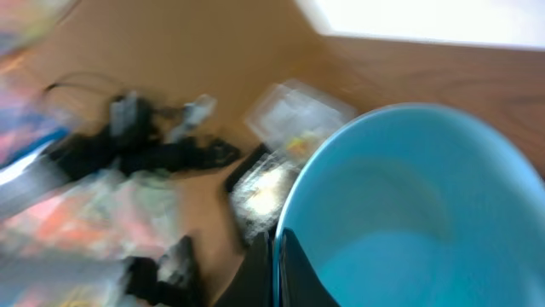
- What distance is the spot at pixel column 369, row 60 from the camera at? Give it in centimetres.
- around 70.1 centimetres
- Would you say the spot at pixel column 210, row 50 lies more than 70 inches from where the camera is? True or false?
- false
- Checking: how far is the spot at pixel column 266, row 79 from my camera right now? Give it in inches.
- around 40.4 inches
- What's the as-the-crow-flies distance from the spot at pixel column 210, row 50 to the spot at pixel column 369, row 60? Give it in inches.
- around 20.3 inches
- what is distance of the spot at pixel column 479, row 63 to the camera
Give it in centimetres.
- around 46.9 centimetres
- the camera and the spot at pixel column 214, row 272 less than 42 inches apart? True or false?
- true
